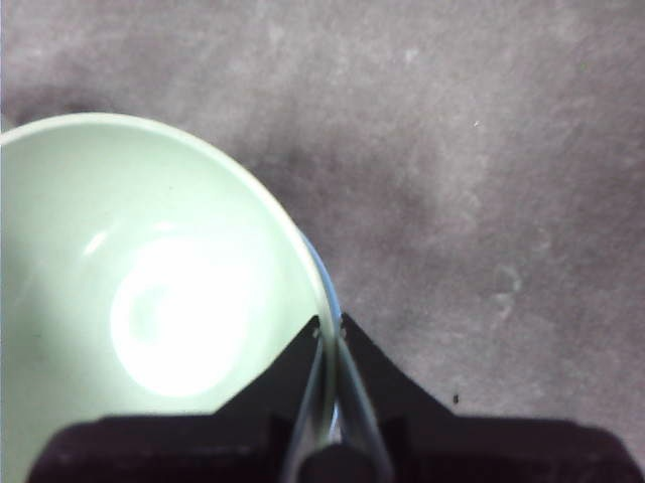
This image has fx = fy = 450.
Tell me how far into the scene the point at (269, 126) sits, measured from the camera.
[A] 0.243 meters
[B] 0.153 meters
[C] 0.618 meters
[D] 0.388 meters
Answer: A
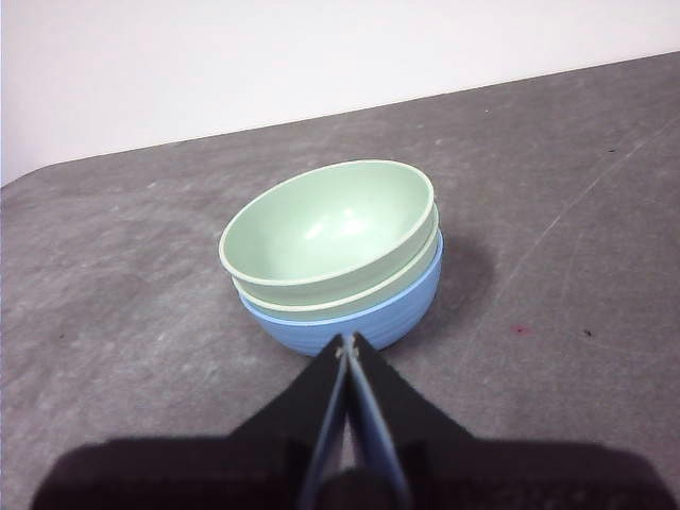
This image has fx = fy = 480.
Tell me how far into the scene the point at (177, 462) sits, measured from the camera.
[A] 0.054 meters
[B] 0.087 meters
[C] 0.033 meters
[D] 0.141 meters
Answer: A
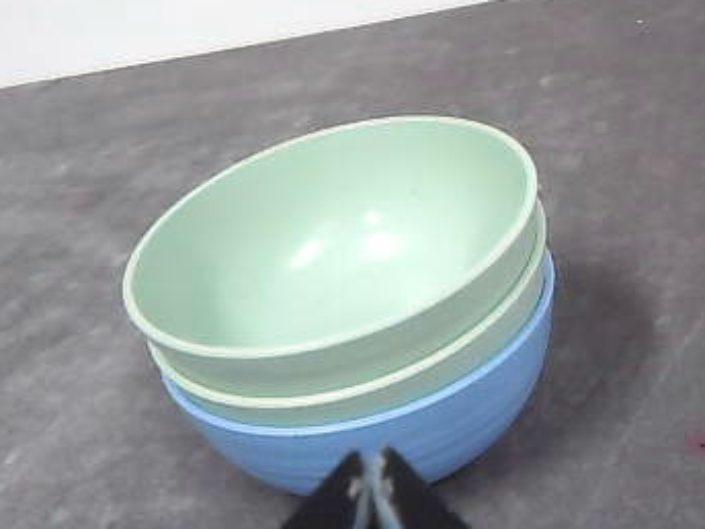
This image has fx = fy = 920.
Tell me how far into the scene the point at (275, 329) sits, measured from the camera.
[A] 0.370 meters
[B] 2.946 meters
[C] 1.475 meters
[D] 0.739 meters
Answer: A
